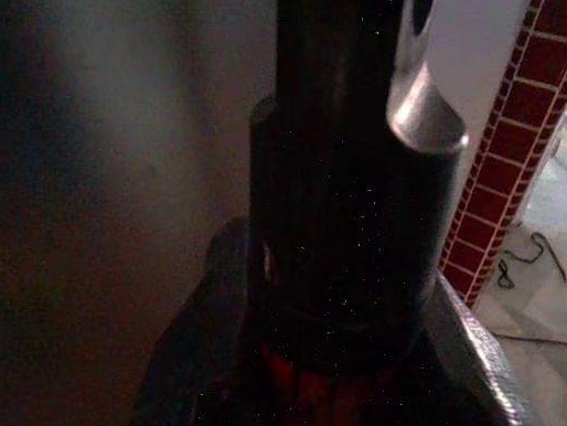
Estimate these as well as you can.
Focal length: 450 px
* **the surface at (229, 280) / the surface at (322, 387) distance:** 2.1 cm
* **the surface at (229, 280) vs the surface at (544, 82) farther:** the surface at (544, 82)
* **nearest to cam (the surface at (531, 357)|the surface at (322, 387)):** the surface at (322, 387)
* **camera range to the surface at (462, 291):** 69.4 cm
* **spatial distance the surface at (215, 286) to the surface at (462, 291):** 69.7 cm
* **camera range to the surface at (492, 109):** 54.7 cm
* **true distance the surface at (544, 82) to the surface at (531, 357):** 62.8 cm
* **the surface at (215, 286) distance from lens:** 6.9 cm
